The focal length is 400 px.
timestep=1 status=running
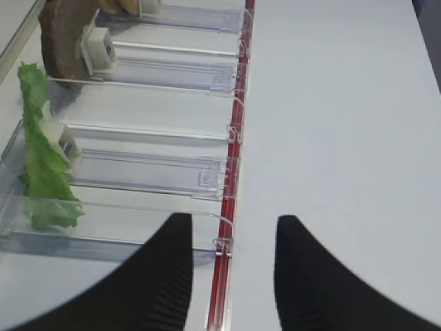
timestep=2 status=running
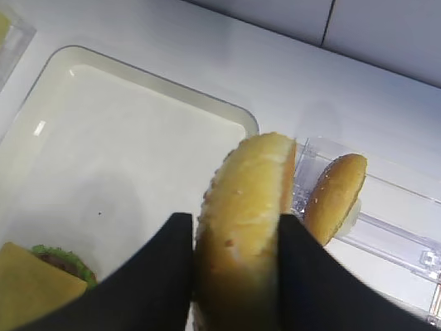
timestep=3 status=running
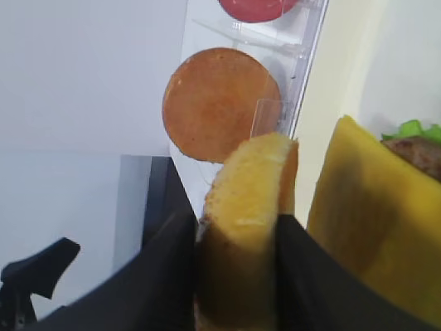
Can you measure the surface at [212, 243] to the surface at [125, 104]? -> 26.6 in
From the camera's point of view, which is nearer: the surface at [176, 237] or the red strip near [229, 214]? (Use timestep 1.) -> the surface at [176, 237]
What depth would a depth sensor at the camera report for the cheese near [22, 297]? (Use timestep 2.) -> 15.0 in
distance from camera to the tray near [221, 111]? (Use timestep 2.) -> 17.9 in
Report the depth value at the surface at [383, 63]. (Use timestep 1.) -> 16.6 in
